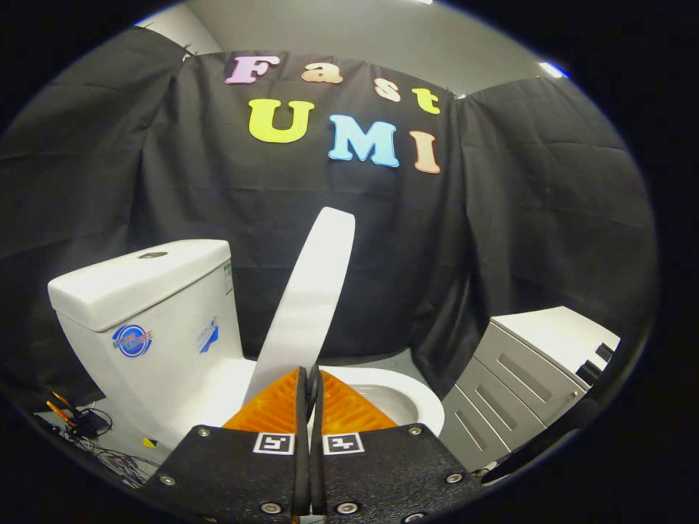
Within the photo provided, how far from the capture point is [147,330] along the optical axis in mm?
164

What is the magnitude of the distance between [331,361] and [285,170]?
3.560 feet

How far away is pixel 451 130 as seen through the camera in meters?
1.202

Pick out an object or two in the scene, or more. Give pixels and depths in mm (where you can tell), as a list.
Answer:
- grey drawer cabinet (525, 378)
- white toilet (162, 349): 183 mm
- toilet lid (315, 284)

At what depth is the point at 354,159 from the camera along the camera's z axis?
1040 millimetres

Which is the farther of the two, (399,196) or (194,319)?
(399,196)

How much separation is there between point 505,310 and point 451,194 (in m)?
0.737

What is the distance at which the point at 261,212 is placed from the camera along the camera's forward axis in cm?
93.7

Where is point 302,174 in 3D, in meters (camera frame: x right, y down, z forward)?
(-0.195, -0.446, 0.974)

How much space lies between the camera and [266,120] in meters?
0.907

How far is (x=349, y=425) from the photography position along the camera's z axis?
7.7 centimetres

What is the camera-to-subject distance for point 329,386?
4.34 inches

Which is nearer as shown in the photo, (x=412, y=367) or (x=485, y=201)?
(x=485, y=201)

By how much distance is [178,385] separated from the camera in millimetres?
202

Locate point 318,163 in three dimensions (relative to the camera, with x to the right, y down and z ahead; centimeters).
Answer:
(-12.5, -51.4, 99.1)

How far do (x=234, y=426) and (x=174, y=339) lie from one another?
212mm

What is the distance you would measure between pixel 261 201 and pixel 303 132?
0.448m
